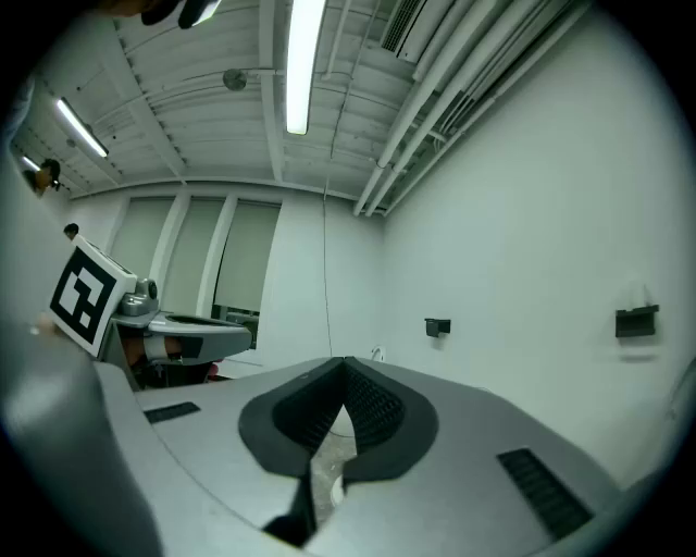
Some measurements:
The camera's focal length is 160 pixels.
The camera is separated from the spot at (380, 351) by 1.49 metres.
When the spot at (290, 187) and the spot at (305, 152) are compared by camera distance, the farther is the spot at (290, 187).
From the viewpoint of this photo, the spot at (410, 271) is 1.71 metres away.
